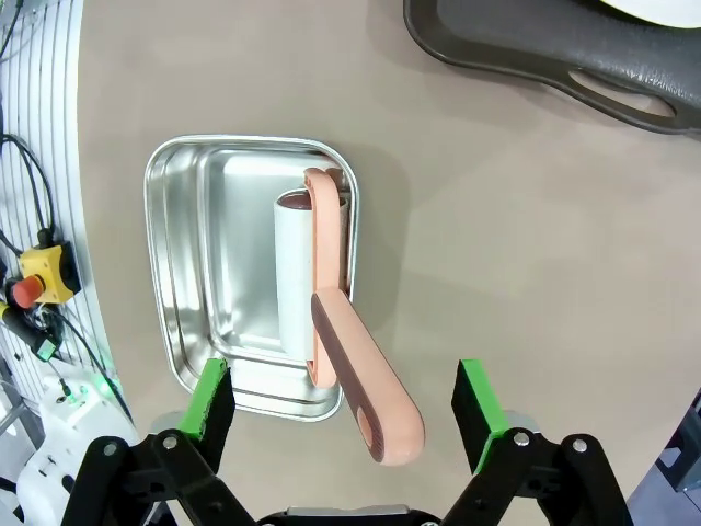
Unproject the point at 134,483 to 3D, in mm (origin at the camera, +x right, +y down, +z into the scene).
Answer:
(-57, 55, 82)

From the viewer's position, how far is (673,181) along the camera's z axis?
0.701 ft

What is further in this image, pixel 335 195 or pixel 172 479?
pixel 335 195

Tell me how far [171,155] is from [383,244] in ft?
0.483

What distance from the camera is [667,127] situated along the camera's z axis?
0.566 feet

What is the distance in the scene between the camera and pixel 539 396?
294 millimetres

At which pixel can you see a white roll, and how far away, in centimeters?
[294,274], 22.9 centimeters

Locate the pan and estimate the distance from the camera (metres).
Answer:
[186, 274], 0.267 metres

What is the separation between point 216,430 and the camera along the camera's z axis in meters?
0.109

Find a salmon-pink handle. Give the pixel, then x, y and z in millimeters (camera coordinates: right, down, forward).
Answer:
(357, 373), at (2, 38, 147)

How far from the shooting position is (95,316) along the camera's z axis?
52.3cm

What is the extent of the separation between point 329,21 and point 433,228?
0.150m

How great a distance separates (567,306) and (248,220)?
0.239 m

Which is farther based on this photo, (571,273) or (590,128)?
(571,273)

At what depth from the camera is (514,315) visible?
0.270 meters

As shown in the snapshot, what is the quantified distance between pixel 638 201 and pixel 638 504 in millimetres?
2031

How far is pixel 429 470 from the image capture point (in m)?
0.341

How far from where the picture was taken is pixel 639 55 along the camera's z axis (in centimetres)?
18.6

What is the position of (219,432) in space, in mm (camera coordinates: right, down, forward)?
(-41, 50, 111)

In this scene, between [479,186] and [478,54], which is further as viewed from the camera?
[479,186]
